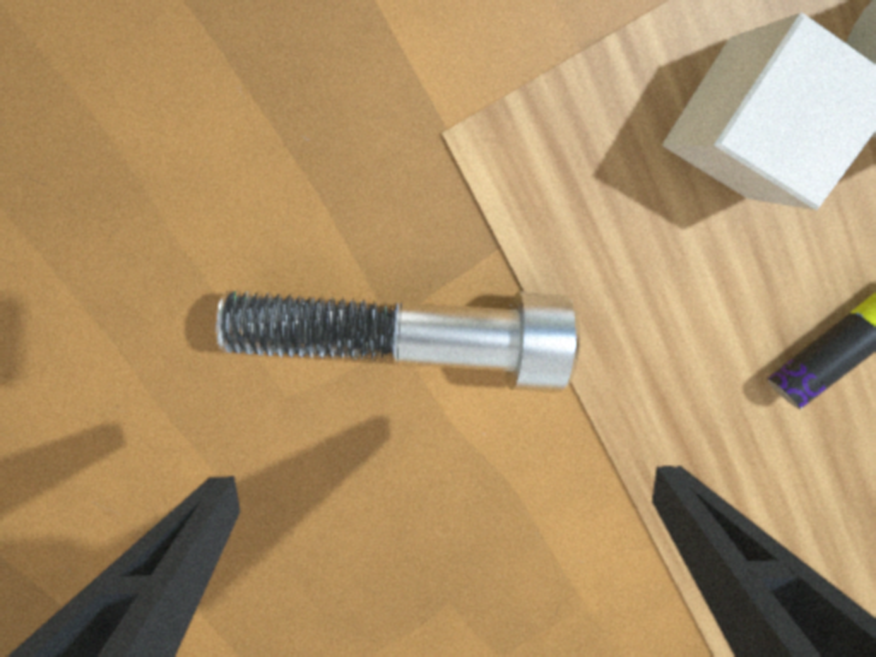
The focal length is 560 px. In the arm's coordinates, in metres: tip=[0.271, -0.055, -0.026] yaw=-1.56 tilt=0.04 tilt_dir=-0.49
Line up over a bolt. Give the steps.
Bolt: at (413, 334)
Going straight down, the gripper lands at: (436, 365)
Gap right in the image ≈ -0.007 m
Gap up in the image ≈ 0.012 m
Image right, in the arm's axes = (cos(yaw), sin(yaw)) = (cos(-1.56), sin(-1.56)) = (0.011, -1.000)
Image up, in the arm's axes = (-sin(yaw), cos(yaw)) = (1.000, 0.011)
Move = gap right × image right + gap up × image up = -0.007 × (0.011, -1.000) + 0.012 × (1.000, 0.011) = (0.012, 0.007) m
New position = tip + move = (0.271, -0.055) + (0.012, 0.007) = (0.283, -0.048) m
Distance to move = √(0.012² + 0.007²) = 0.014 m
Lined up already (within 0.02 m)? 0.014 < 0.02, so yes
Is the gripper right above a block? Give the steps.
Block: at (781, 113)
Going straight down, the gripper lands at: (436, 365)
Gap right in the image ≈ 0.087 m
Gap up in the image ≈ 0.070 m
Image right, in the arm's axes = (cos(yaw), sin(yaw)) = (cos(-1.56), sin(-1.56)) = (0.011, -1.000)
Image up, in the arm's axes = (-sin(yaw), cos(yaw)) = (1.000, 0.011)
Move = gap right × image right + gap up × image up = 0.087 × (0.011, -1.000) + 0.070 × (1.000, 0.011) = (0.071, -0.086) m
New position = tip + move = (0.271, -0.055) + (0.071, -0.086) = (0.342, -0.141) m
Distance to move = √(0.071² + (-0.086)²) = 0.112 m
Lined up (within 0.02 m)? 0.112 ≥ 0.02, so no
